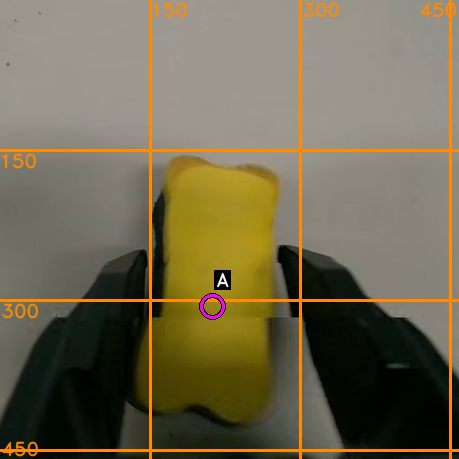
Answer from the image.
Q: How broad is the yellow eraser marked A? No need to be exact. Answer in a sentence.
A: A gripper closing on the yellow eraser marked A needs an opening of about 1 in.
